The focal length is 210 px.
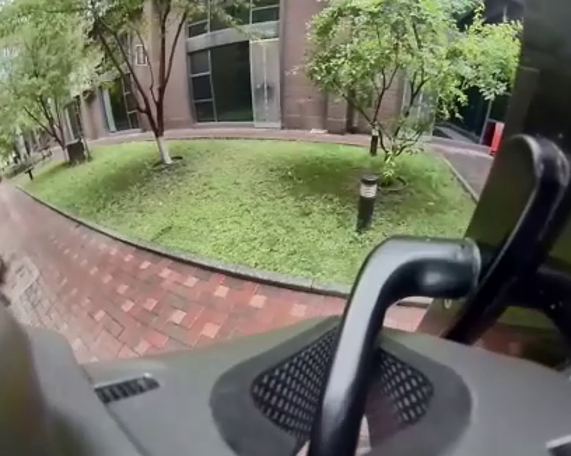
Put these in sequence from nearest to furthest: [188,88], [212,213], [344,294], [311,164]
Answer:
[344,294]
[212,213]
[311,164]
[188,88]

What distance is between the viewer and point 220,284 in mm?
1578

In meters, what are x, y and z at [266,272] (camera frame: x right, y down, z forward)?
(-0.142, 0.320, 1.562)

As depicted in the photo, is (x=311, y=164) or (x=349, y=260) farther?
(x=311, y=164)

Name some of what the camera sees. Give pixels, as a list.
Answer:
- black handle (351, 393)

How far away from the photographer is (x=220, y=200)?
8.385 feet

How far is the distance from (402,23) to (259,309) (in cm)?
231.6

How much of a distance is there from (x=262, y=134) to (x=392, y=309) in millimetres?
5178

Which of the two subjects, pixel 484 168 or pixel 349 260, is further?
pixel 484 168

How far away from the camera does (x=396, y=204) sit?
6.881ft

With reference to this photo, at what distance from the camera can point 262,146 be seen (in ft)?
14.375

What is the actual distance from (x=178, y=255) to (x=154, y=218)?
877 mm

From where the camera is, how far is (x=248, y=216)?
222.3cm

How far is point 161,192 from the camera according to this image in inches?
115.55

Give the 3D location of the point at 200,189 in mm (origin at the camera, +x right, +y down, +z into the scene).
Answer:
(-1155, -501, 2864)

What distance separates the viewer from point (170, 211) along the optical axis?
97.71 inches

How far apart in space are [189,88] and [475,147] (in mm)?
9062

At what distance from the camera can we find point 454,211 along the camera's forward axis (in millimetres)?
1846
